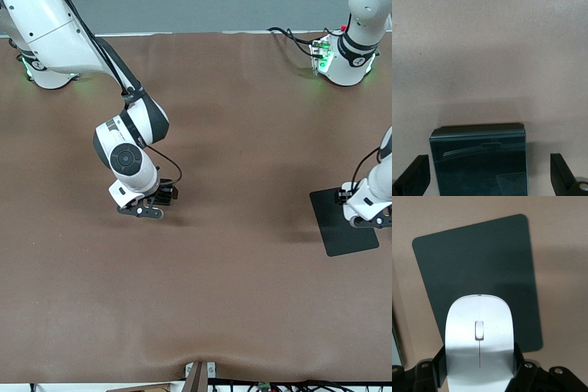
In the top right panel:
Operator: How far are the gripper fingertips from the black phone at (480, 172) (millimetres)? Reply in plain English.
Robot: The gap from the gripper tips to the black phone at (480, 172) is around 14 millimetres.
